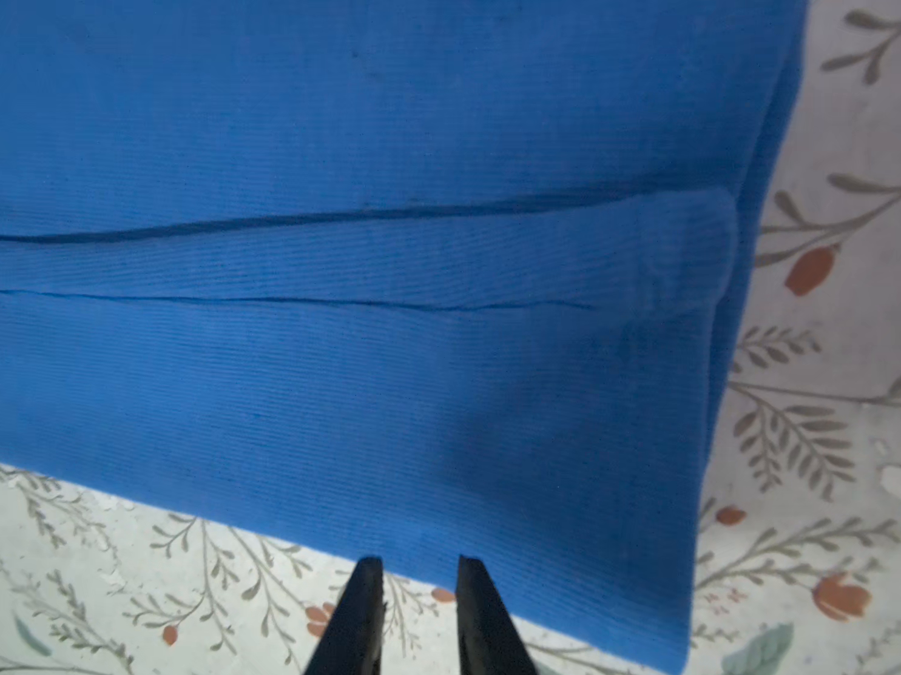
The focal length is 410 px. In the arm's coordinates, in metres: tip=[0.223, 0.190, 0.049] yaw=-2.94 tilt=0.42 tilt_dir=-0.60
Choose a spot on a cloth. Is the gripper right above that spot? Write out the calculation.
Cloth: pixel (346, 255)
Where the gripper would land: (444, 515)
Offset right in the picture ~ -0.025 m
Offset up in the picture ~ 0.071 m
Picture right, in the arm's axes = (cos(yaw), sin(yaw)) = (cos(-2.94), sin(-2.94)) = (-0.980, -0.200)
Picture up, in the arm's axes = (-sin(yaw), cos(yaw)) = (0.200, -0.980)
Move = offset right * picture right + offset up * picture up = -0.025 * (-0.980, -0.200) + 0.071 * (0.200, -0.980) = (0.039, -0.065) m
Target = tip + move = (0.223, 0.190) + (0.039, -0.065) = (0.262, 0.125) m
Length of the move = sqrt(0.039**2 + (-0.065)**2) = 0.076 m
Lined up (within 0.02 m)? 0.076 >= 0.02, so no
